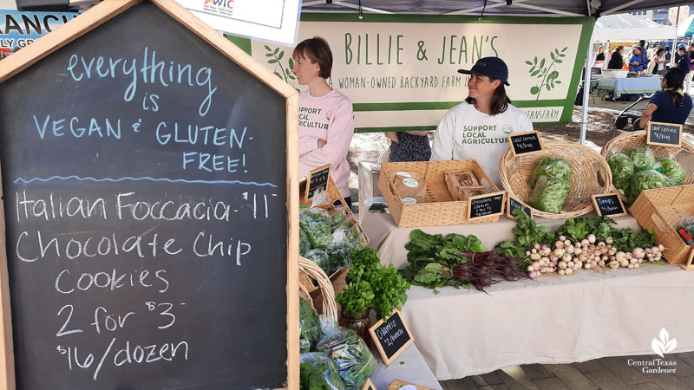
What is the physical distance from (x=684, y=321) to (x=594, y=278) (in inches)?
24.8

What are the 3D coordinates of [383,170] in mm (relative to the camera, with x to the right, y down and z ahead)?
(221, -152, 2986)

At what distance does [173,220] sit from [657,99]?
587cm

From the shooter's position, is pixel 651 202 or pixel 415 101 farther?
pixel 415 101

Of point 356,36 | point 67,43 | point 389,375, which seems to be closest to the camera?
point 67,43

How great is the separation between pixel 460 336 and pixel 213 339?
62.3 inches

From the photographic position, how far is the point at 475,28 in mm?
4703

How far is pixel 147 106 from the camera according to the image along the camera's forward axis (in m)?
1.12

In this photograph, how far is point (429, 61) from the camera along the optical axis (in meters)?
4.70

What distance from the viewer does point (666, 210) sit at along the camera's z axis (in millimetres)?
2943

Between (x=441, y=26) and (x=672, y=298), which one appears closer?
(x=672, y=298)

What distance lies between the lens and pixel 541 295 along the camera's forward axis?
253cm

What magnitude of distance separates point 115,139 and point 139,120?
0.07 metres

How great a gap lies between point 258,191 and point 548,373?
2.63 metres

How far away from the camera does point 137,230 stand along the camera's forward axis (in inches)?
45.5

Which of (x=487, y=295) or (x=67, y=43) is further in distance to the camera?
(x=487, y=295)

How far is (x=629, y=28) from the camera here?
17359 mm

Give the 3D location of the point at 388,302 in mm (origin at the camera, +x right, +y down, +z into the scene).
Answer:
(161, 419, 1902)

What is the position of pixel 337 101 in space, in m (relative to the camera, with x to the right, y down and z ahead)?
(-0.07, -0.67, 3.51)

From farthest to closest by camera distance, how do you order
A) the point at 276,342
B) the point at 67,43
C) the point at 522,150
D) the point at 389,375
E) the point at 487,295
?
the point at 522,150
the point at 487,295
the point at 389,375
the point at 276,342
the point at 67,43

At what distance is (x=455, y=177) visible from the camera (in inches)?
118

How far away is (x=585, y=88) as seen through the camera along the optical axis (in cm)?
560

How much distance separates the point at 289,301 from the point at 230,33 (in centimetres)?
76
